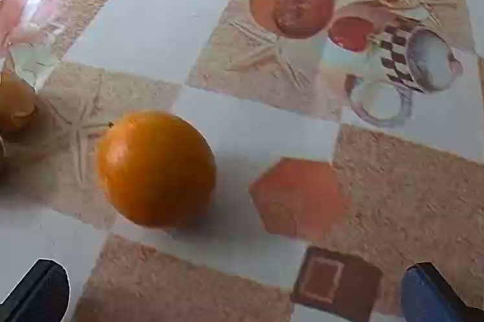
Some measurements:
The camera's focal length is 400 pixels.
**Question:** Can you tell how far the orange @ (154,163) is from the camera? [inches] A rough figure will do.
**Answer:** 4in.

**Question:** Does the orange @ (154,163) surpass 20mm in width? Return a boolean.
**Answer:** True

